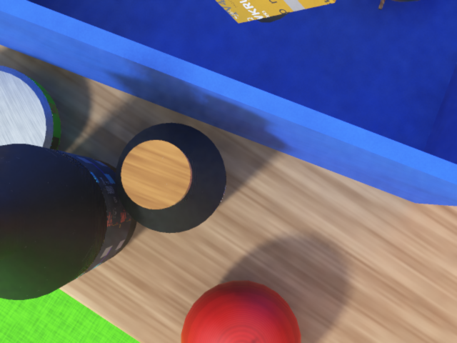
### How far back from the lens is point (141,334)?
1: 23 inches
2: 12 inches
1

### How far is the bottle located at (171,178) from point (136,101)?
1: 10 inches
2: 5 inches
1

### Pick the farther one: point (359,14) or the bottle located at (171,178).
1: the bottle located at (171,178)
2: point (359,14)
2

### how far away is point (255,133) from the camera in this shot
1: 13 inches
2: 20 inches
2

### Give me the range from the camera to point (78,96).
1: 14 inches
2: 23 inches
2

### Give me the depth of point (61,100).
1: 23 inches
2: 104 inches
3: 49 inches
1

### Depth estimate for point (217,125), please.
1: 85 inches
2: 22 inches
3: 44 inches
2

### So how far away from us is point (136,101) in this picture?
1: 23 inches
2: 39 inches
1

